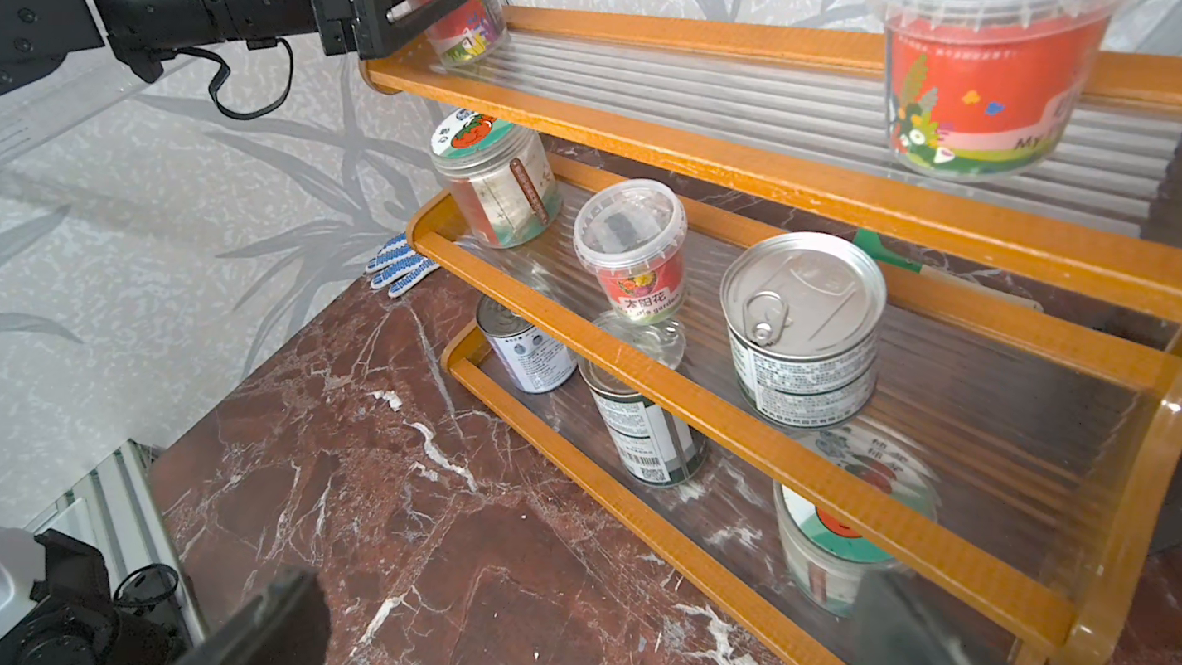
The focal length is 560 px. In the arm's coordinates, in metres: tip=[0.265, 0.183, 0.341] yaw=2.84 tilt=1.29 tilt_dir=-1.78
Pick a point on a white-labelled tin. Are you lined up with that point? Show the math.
White-labelled tin: at (535, 358)
Spot straight below the gripper: below the picture
Gap right in the picture ≈ -0.136 m
Gap up in the picture ≈ 0.282 m
Picture right, in the arm's axes = (cos(yaw), sin(yaw)) = (cos(2.84), sin(2.84)) = (-0.955, 0.297)
Picture up, in the arm's axes = (-sin(yaw), cos(yaw)) = (-0.297, -0.955)
Move = gap right × picture right + gap up × picture up = -0.136 × (-0.955, 0.297) + 0.282 × (-0.297, -0.955) = (0.046, -0.310) m
Target = tip + move = (0.265, 0.183) + (0.046, -0.310) = (0.311, -0.127) m
Length of the move = √(0.046² + (-0.310)²) = 0.313 m
Lined up (within 0.02 m)? 0.313 ≥ 0.02, so no
